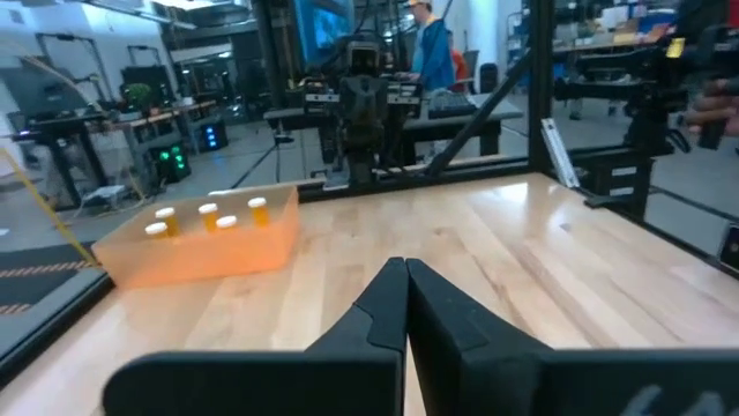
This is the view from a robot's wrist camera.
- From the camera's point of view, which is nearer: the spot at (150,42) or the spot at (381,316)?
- Weighing the spot at (150,42) against the spot at (381,316) for camera distance, the nearer is the spot at (381,316).
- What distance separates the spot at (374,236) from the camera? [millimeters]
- The spot at (374,236) lies at roughly 567 millimetres from the camera.
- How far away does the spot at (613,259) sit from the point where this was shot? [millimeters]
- Relative to the camera, the spot at (613,259) sits at a depth of 428 millimetres.
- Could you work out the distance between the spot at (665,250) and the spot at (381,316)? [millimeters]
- The straight-line distance between the spot at (665,250) and the spot at (381,316) is 494 millimetres.
